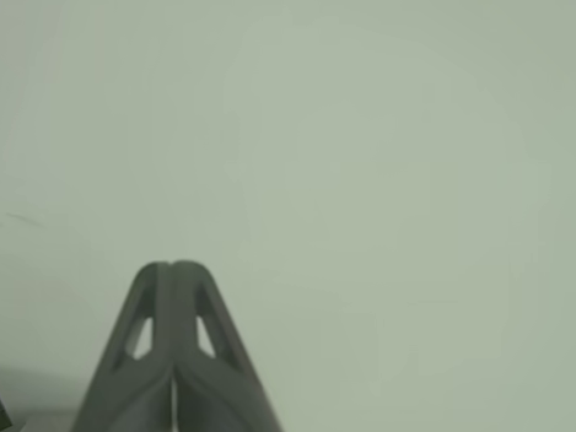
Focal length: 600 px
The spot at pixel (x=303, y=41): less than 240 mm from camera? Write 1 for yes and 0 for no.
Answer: 0
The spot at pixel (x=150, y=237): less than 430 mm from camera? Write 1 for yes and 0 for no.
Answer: 0
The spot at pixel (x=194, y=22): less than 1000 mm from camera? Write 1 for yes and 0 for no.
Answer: 1
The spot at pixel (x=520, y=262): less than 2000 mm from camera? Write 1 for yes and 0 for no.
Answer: 1
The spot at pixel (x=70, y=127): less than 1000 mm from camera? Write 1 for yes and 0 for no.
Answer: 1
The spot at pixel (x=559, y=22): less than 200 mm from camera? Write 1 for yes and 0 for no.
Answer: 0
